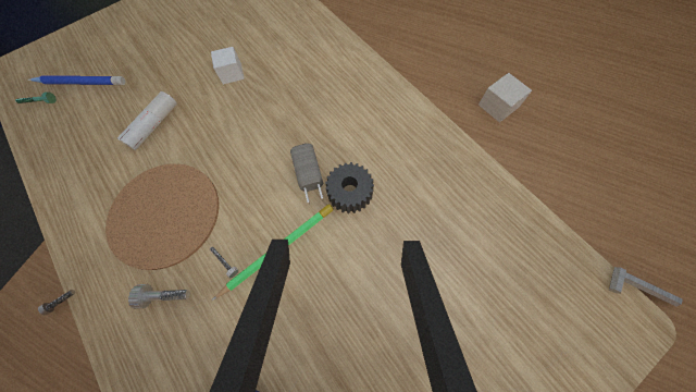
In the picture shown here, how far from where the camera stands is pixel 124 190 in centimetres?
28.4

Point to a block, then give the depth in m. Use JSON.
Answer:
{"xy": [504, 97], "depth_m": 0.284}

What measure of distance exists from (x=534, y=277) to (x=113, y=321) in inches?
13.77

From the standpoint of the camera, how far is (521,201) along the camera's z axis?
0.270 metres

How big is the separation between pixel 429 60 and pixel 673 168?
0.846 feet

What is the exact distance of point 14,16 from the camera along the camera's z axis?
175.2 cm

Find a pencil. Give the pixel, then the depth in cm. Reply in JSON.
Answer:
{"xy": [258, 261], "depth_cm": 25.1}

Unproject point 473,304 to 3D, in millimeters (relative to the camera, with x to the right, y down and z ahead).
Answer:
(102, 88, 239)

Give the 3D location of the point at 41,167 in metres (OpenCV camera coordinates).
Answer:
(-0.312, -0.029, 0.301)

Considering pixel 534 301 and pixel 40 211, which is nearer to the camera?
pixel 534 301

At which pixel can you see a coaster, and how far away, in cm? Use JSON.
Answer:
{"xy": [162, 217], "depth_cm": 27.2}

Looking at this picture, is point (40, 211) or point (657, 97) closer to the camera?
point (40, 211)

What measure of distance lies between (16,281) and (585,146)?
21.36 inches

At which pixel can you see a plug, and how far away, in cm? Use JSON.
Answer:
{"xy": [307, 168], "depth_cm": 26.7}

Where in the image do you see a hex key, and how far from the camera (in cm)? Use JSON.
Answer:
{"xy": [641, 284], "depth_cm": 23.4}

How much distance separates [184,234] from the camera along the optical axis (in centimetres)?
26.5

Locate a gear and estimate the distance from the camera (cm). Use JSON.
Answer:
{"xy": [349, 179], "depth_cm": 26.9}

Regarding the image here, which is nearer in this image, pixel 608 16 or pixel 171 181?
pixel 171 181

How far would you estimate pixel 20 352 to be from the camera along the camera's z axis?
240 mm

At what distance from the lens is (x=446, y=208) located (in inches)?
10.63

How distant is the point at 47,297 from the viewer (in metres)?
0.255

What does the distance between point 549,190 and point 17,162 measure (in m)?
0.529

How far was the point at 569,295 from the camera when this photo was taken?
0.239 m
